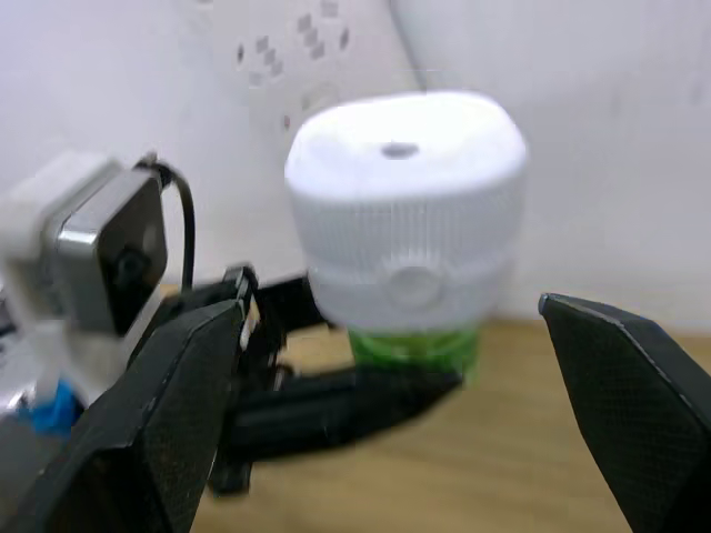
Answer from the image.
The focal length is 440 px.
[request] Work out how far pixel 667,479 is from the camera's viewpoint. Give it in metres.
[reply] 0.063 metres
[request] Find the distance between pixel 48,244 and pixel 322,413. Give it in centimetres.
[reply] 8.7 centimetres
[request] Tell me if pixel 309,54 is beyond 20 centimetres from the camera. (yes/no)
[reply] yes
